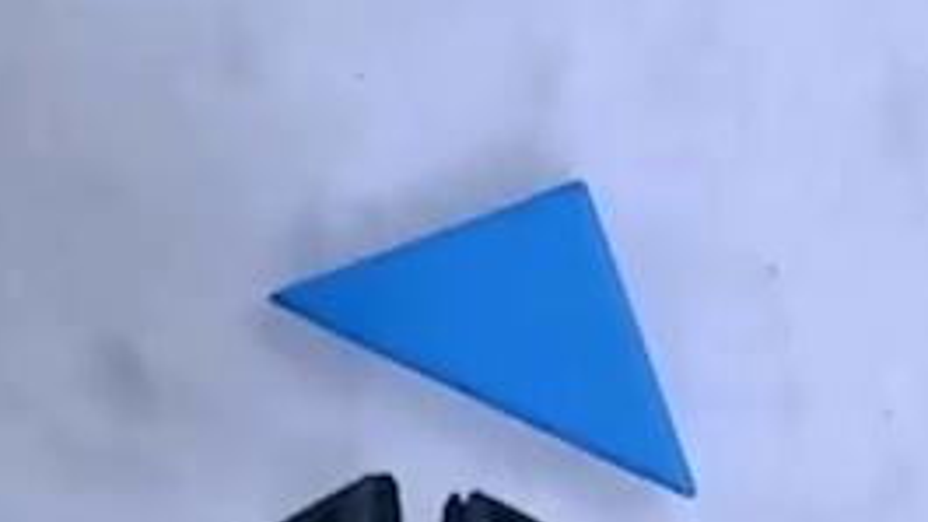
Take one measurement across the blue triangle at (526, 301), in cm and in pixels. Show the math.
Real size ≈ 2.5 cm
Edges: (480, 401), (582, 182)
Apparent size = √((582 - 480)² + (401 - 182)²) = 242 px
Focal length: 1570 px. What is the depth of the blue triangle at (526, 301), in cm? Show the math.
Distance = focal length · real size / apparent size = 1570 · 2.5 / 242 = 16.2 cm
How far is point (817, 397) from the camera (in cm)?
16.8
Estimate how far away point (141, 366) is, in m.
0.17
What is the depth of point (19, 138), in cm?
16.8
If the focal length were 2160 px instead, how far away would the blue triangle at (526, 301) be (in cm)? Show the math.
Distance = focal length · real size / apparent size = 2160 · 2.5 / 242 = 22.3 cm
